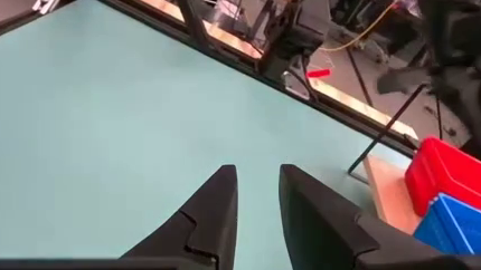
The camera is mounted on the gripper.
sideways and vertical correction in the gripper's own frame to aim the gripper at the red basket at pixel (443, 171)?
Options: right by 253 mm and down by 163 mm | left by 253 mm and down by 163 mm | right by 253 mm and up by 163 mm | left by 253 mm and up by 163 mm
right by 253 mm and down by 163 mm
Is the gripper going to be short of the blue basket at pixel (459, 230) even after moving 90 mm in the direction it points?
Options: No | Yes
Yes
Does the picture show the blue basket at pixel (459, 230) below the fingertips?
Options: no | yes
yes
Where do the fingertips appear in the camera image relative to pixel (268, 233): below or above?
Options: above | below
above
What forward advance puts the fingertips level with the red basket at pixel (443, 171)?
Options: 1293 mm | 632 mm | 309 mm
309 mm
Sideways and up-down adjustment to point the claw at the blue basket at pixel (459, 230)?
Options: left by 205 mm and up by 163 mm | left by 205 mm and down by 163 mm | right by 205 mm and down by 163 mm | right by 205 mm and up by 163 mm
right by 205 mm and down by 163 mm
